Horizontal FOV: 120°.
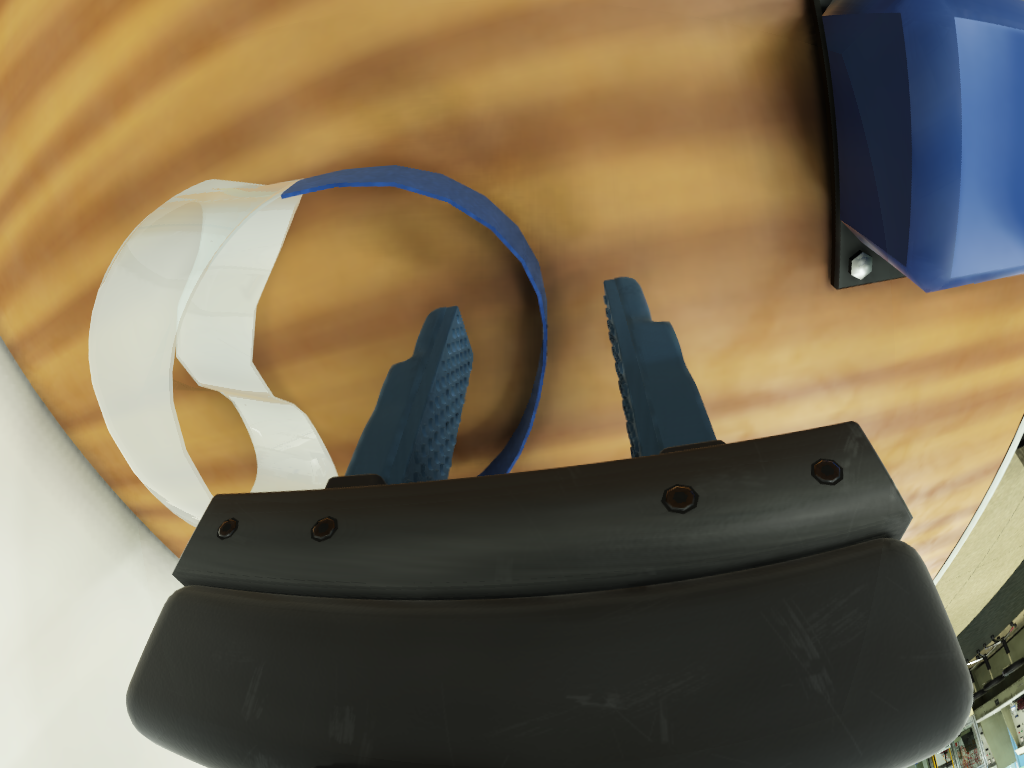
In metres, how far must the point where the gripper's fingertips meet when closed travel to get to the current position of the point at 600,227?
0.043

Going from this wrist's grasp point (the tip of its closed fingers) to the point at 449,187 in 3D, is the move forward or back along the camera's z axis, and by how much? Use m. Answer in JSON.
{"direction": "back", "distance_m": 0.019}

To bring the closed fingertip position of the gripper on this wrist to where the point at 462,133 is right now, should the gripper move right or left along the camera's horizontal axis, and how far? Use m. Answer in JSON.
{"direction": "left", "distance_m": 0.024}

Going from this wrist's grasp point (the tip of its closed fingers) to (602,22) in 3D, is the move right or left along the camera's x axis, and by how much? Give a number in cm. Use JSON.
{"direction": "right", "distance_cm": 2.1}

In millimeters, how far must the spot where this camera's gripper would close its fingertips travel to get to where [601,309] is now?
42

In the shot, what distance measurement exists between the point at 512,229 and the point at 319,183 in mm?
62

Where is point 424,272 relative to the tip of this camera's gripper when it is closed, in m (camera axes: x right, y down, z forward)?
(-0.040, -0.021, 0.025)

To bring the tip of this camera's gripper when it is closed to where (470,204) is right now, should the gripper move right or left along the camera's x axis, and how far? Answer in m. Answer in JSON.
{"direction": "left", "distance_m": 0.019}

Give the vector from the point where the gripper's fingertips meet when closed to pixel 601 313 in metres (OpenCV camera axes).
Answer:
(0.027, -0.007, 0.032)

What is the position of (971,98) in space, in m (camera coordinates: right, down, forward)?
(0.110, -0.069, 0.065)

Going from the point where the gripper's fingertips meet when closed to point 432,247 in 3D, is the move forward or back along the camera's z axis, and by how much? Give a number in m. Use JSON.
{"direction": "forward", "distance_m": 0.019}

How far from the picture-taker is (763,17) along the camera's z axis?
11.2 cm

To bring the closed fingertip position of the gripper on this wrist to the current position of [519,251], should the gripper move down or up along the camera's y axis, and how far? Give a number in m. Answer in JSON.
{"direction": "up", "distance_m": 0.020}

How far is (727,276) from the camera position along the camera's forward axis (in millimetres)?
170

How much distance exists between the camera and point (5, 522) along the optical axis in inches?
7.49

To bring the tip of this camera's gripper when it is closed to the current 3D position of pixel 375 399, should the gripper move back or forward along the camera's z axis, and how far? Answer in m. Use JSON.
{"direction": "forward", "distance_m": 0.063}

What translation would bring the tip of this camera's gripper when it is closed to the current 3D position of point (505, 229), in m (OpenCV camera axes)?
(-0.009, -0.027, -0.007)

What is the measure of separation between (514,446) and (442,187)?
0.116 m

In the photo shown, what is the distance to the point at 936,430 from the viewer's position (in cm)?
20.9
